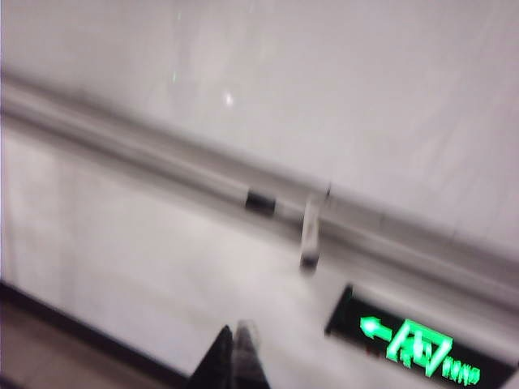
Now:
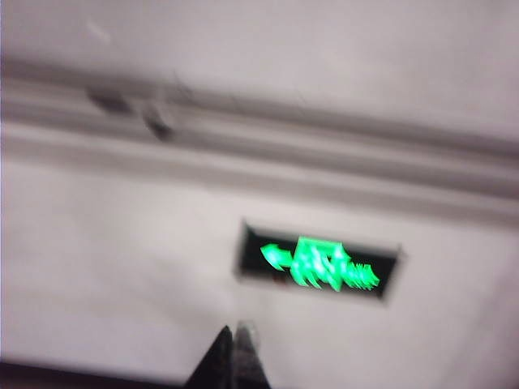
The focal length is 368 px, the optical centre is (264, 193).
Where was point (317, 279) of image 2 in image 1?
[412, 361]
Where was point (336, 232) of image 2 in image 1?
[451, 327]
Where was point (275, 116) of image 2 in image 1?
[427, 250]
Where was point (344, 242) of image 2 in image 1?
[456, 339]
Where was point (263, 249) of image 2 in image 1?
[363, 319]
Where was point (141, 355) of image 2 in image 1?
hidden
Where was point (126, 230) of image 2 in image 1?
[235, 261]
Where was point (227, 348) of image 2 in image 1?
on the gripper
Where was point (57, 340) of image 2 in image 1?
[155, 333]
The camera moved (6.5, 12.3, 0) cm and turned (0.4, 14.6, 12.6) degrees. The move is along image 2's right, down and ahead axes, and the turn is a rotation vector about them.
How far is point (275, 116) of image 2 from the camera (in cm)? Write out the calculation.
Match in image 1: (427, 250)
Lens distortion: small
Without the rotation = (427, 250) rotated by (-0.4, -14.6, -12.6) degrees = (333, 224)
Disparity in y = 224 − 116 = 108 px
Pixels from centre = 224 − 193 = 31 px
Depth = (focal length × move down − pixels from centre × move ahead) / disparity = (368 × 12.3 − 31 × 0) / 108 = (4526.4 − 0) / 108 = 4526.4 / 108 = 41.9 cm
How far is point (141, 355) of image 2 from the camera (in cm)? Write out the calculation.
Match in image 1: hidden, so can't triangulate
Depth by eye ≈ 103.9 cm
